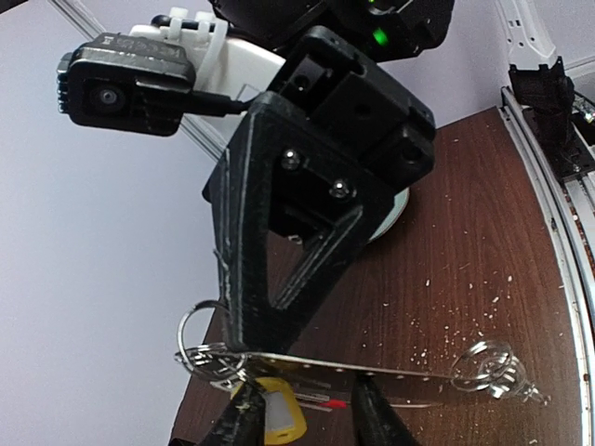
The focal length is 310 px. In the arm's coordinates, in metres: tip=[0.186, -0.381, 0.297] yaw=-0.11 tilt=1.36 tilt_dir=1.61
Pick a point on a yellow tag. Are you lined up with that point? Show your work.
Yellow tag: pixel (285, 427)
Spot straight below the gripper: (309, 391)
Error right in the image ≈ -0.009 m
Error up in the image ≈ -0.012 m
Image right, in the arm's axes = (cos(yaw), sin(yaw)) = (cos(-0.11), sin(-0.11)) = (0.994, -0.110)
Image up, in the arm's axes = (-sin(yaw), cos(yaw)) = (0.110, 0.994)
Move = error right × image right + error up × image up = -0.009 × (0.994, -0.110) + (-0.012) × (0.110, 0.994) = (-0.010, -0.011) m
Goal = tip + move = (0.186, -0.381) + (-0.010, -0.011) = (0.176, -0.392) m
Length of the move = √((-0.010)² + (-0.011)²) = 0.015 m
Lined up (within 0.02 m)? 0.015 < 0.02, so yes
